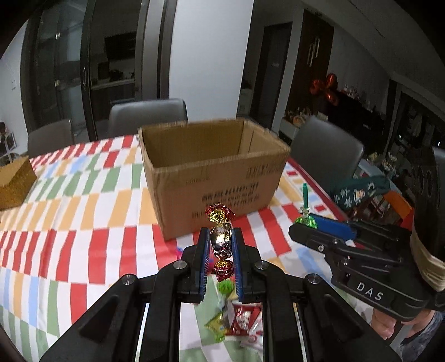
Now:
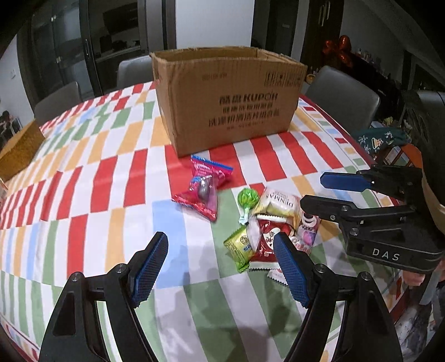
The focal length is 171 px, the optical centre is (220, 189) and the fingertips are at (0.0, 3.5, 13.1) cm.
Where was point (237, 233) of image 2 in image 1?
[215, 318]
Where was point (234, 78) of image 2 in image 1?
[216, 179]
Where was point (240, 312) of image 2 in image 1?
out of view
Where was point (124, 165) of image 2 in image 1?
[116, 240]
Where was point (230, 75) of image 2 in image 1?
[213, 177]
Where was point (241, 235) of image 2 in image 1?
[218, 319]
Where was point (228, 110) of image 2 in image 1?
[210, 205]
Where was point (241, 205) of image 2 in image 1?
[219, 292]
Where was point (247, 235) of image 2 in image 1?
[223, 317]
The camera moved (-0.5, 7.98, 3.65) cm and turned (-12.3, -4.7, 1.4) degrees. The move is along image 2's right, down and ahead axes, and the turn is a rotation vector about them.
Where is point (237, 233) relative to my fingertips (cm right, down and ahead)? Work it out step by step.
Match in image 1: (215, 318)
Lens distortion: too large to triangulate
Depth ~ 17.2 cm
Right of the camera = (x - centre x) * depth / focal length = (237 - 220) * 17.2 / 171 = 1.7 cm
Down from the camera = (y - centre y) * depth / focal length = (233 - 189) * 17.2 / 171 = 4.4 cm
From the fingertips = (right, down, depth) - fingertips = (1.7, 4.4, 17.2) - (0.0, 3.5, 13.1) = (1.7, 0.9, 4.1) cm
Is that point where the fingertips would close? no
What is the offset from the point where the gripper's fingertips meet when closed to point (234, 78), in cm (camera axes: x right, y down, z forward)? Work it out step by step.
Match in image 1: (216, 179)
Lens distortion: too large to triangulate
Depth ~ 18.7 cm
Right of the camera ~ 1.8 cm
Down from the camera ~ -14.3 cm
From the fingertips = (right, down, depth) - fingertips = (1.8, -14.3, 18.7) - (0.0, 3.5, 13.1) = (1.8, -17.8, 5.6) cm
Is that point where the fingertips would close? no
